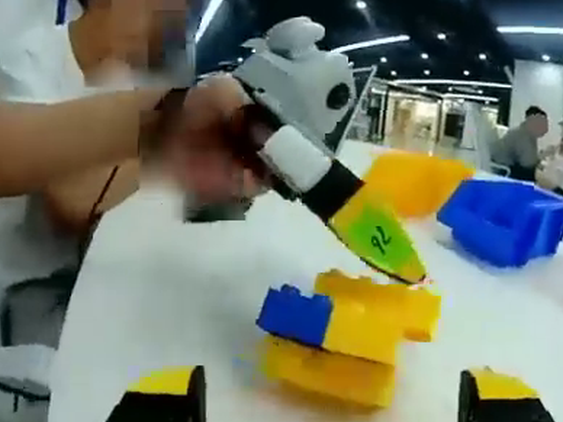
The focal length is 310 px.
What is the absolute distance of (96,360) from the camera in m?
0.157

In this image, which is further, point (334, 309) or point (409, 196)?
point (409, 196)

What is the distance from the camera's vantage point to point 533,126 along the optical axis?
1.912m

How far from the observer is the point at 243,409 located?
0.440 ft

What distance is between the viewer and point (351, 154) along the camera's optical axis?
3.475ft

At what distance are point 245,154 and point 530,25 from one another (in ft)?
14.173

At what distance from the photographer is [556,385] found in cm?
11.2

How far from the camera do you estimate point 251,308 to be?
0.222 meters

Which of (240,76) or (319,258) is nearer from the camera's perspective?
(240,76)

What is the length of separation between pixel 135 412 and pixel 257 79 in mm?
193

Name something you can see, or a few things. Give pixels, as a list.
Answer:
- person [21, 126]

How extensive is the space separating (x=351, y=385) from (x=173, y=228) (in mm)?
308

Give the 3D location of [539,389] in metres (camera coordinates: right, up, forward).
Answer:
(0.155, -0.111, 0.114)

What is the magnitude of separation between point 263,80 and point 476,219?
0.264 m

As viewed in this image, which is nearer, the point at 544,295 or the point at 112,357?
the point at 112,357

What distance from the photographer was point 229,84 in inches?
7.26

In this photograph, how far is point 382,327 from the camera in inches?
4.64

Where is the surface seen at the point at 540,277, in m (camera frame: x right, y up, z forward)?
(0.280, -0.071, 0.241)
